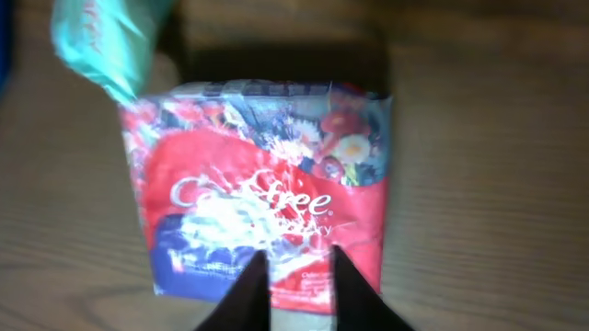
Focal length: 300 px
How far from the teal packet at x=101, y=41 is the surface at x=204, y=45?
Answer:
About 0.057 m
Which is closer to the camera if you compare the teal packet at x=101, y=41 and the surface at x=15, y=140?
Answer:
The teal packet at x=101, y=41
Which of the two, the surface at x=424, y=174 or the surface at x=184, y=267, is further from the camera?
Answer:
The surface at x=424, y=174
Tell me whether the surface at x=306, y=210 is closer to the camera than the surface at x=94, y=126.
Answer:
Yes
